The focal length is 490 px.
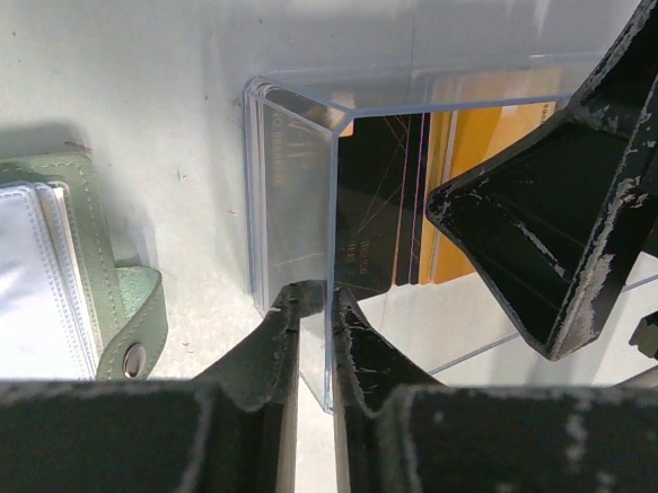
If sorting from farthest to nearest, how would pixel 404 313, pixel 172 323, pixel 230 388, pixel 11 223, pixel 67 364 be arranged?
pixel 404 313, pixel 172 323, pixel 67 364, pixel 11 223, pixel 230 388

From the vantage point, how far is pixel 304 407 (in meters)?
0.078

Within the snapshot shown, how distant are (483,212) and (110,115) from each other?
11.9cm

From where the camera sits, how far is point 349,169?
16.3 cm

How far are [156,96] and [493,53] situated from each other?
0.455 feet

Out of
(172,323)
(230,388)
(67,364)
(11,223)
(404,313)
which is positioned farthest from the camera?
(404,313)

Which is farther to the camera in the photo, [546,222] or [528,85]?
[528,85]

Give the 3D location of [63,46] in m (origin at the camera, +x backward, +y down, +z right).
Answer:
(-0.127, -0.053, -0.071)

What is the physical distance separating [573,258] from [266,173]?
0.094 m

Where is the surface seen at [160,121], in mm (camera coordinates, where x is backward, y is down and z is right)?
(-148, -38, -52)

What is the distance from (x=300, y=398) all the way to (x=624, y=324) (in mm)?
406

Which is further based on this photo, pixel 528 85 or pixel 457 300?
pixel 457 300

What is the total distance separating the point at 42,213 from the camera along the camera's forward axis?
13.3 cm

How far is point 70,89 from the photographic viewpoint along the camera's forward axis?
0.433 ft

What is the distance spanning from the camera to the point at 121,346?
13.2 cm

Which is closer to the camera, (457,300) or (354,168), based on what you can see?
(354,168)

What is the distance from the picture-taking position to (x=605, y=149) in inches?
4.79

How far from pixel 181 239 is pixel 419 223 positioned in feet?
0.293

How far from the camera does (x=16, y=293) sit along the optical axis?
0.451 ft

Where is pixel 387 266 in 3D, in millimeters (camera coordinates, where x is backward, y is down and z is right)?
(-193, 8, 23)

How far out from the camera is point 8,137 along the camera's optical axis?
12.9 cm

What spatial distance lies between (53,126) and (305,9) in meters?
0.084

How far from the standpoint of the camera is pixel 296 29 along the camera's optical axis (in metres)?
0.156
